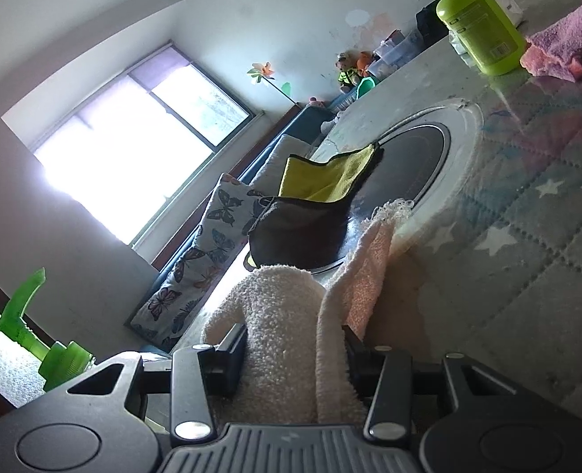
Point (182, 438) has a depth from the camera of 5 cm.
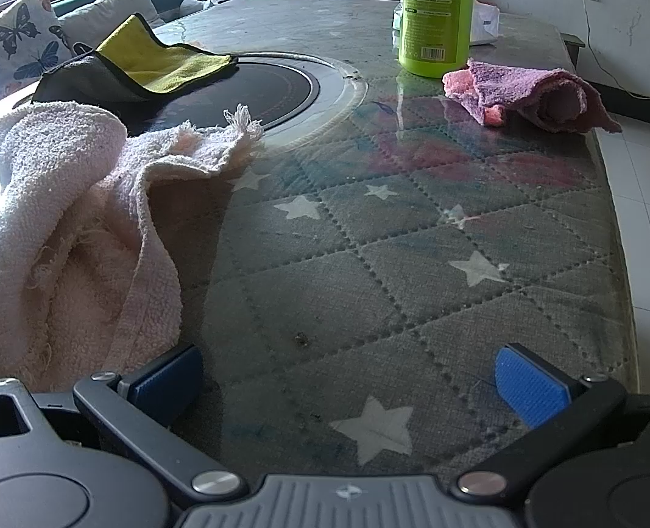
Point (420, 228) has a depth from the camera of 22 cm.
